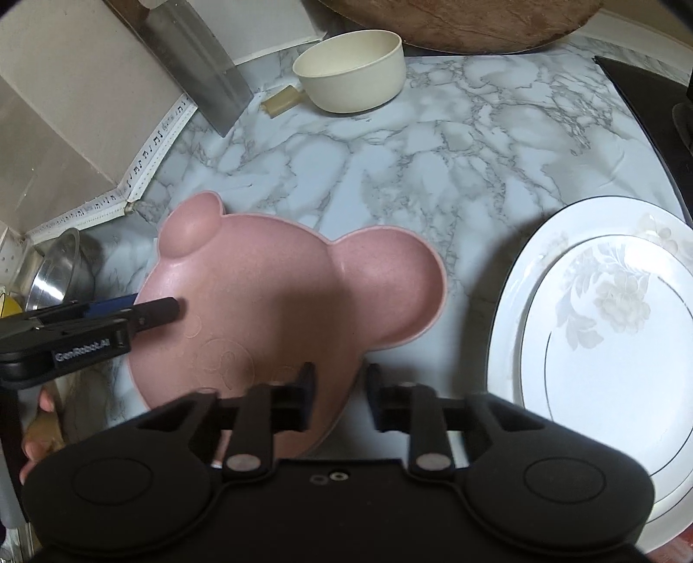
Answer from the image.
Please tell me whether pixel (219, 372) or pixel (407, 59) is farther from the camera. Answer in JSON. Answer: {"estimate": "pixel (407, 59)"}
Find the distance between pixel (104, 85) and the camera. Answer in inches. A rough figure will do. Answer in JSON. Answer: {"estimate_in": 8}
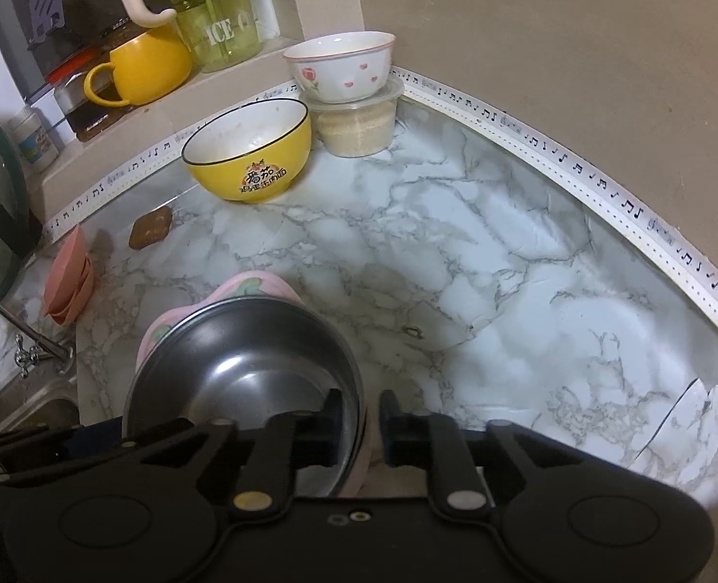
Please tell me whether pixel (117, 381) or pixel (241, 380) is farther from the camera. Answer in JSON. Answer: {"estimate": "pixel (117, 381)"}
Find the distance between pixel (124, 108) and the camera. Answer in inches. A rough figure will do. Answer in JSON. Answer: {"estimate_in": 12}
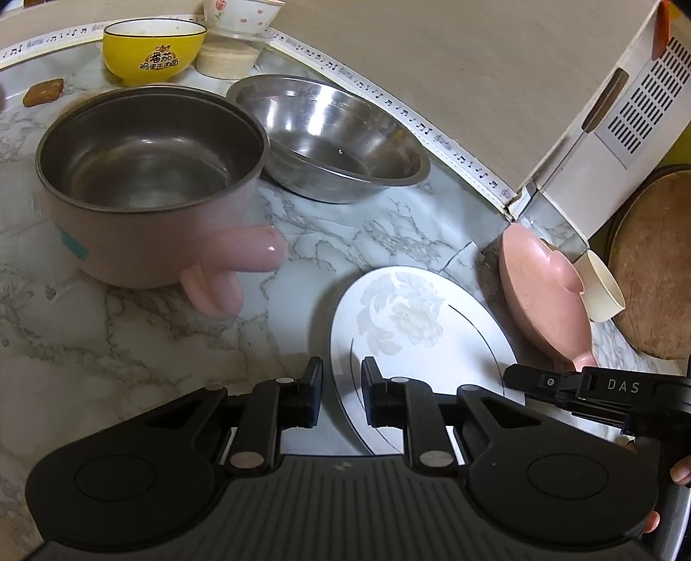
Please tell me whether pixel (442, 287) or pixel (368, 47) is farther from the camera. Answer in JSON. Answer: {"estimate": "pixel (368, 47)"}
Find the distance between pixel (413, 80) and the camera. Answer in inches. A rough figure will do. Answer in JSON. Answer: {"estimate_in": 11}
